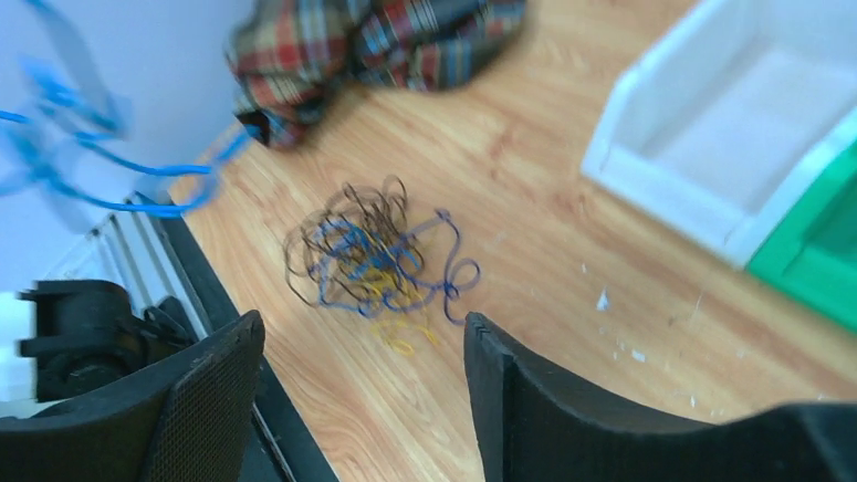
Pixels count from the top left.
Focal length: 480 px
**The white bin @ (728,122) would end up on which side, left or right, if the picture were turned through 360°?**
Right.

**If the hand sits mid-frame, which side of it, right or left, has more room to spare because of the white bin @ (728,122)?**
Left.

